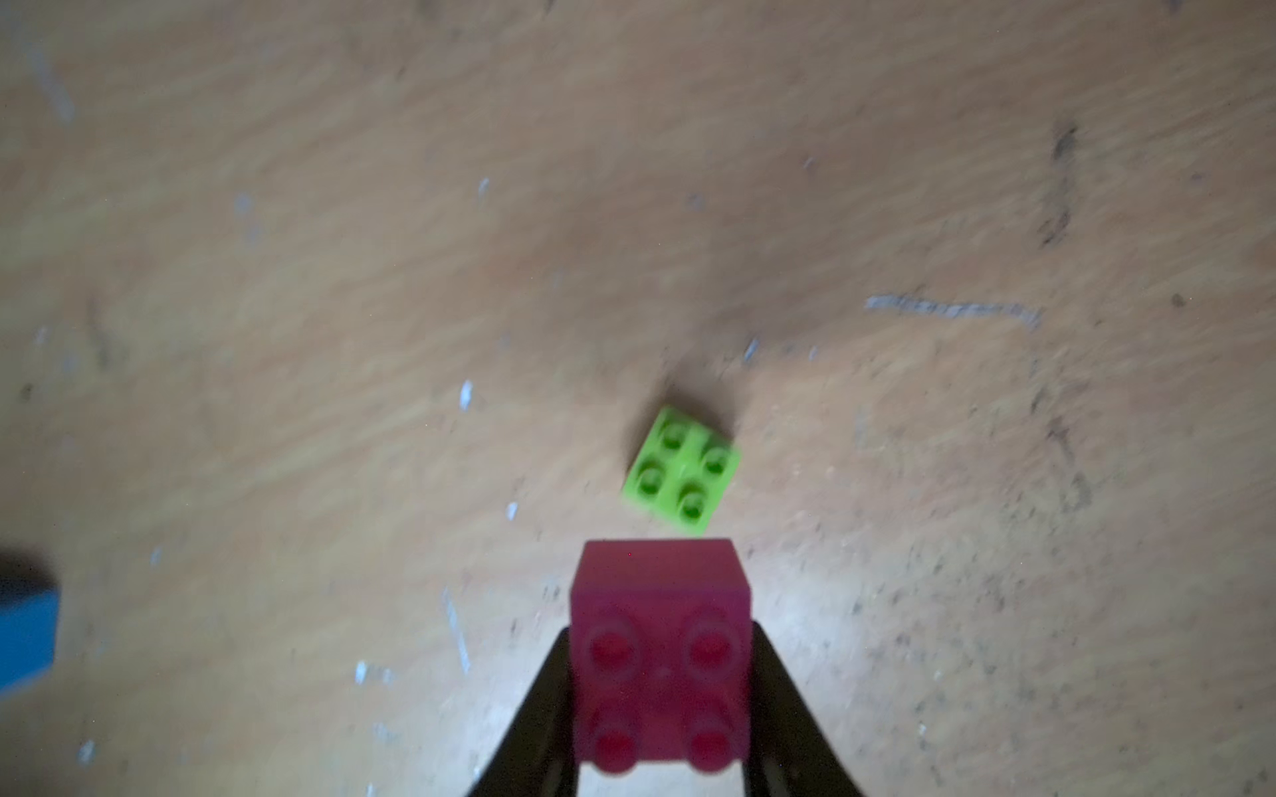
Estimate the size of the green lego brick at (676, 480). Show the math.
Physical span ~ 3.3 cm
Edges: (658, 516), (704, 427)
Apparent span = sqrt((704 - 658)**2 + (516 - 427)**2) = 100 px
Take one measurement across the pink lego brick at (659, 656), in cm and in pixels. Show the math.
Physical span ~ 2.9 cm
Edges: (570, 658), (751, 654)
Apparent span = sqrt((751 - 570)**2 + (658 - 654)**2) = 181 px
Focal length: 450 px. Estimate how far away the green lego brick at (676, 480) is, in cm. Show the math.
Depth = focal length * physical span / apparent span = 450 * 3.3 / 100 = 14.8 cm
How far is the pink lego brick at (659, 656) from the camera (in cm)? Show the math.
Depth = focal length * physical span / apparent span = 450 * 2.9 / 181 = 7.2 cm
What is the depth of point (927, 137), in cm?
16.7
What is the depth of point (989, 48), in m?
0.165
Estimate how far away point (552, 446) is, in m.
0.173
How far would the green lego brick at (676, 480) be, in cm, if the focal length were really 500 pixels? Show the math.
Depth = focal length * physical span / apparent span = 500 * 3.3 / 100 = 16.5 cm
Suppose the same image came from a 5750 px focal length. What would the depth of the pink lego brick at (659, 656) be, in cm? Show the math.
Depth = focal length * physical span / apparent span = 5750 * 2.9 / 181 = 92.1 cm
